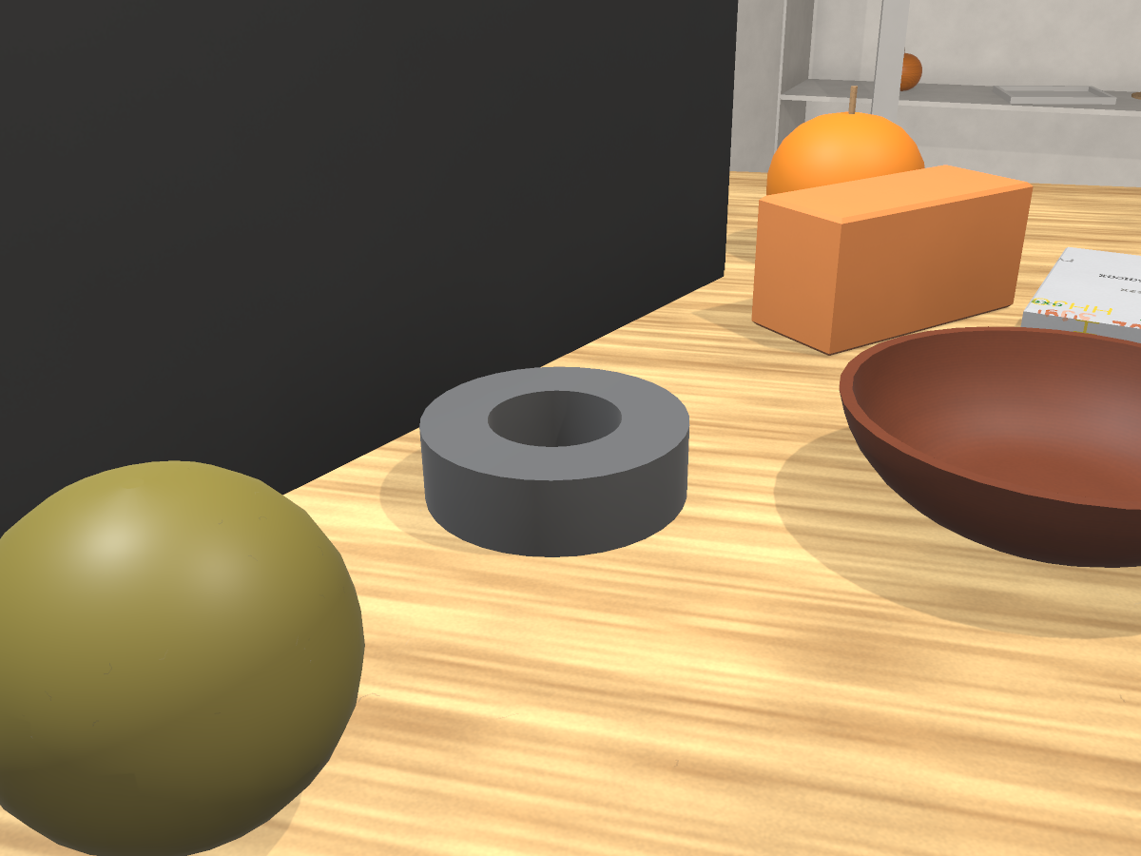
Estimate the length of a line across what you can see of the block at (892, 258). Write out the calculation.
Real span ≈ 9.6 cm
Endpoints: (754, 283), (1024, 236)
Apparent span = sqrt((1024 - 754)^2 + (283 - 236)^2) = 274 px
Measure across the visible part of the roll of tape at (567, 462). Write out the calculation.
Real span ≈ 6.1 cm
Endpoints: (422, 462), (687, 462)
Apparent span = 687 - 422 = 265 px
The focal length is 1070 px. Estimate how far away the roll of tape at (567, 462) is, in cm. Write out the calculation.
Depth = focal length * real span / apparent span = 1070 * 6.1 / 265 = 24.6 cm
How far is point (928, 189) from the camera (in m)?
0.35
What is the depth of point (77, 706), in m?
0.13
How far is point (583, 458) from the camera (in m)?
0.23
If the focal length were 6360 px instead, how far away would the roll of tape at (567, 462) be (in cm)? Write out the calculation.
Depth = focal length * real span / apparent span = 6360 * 6.1 / 265 = 146.4 cm
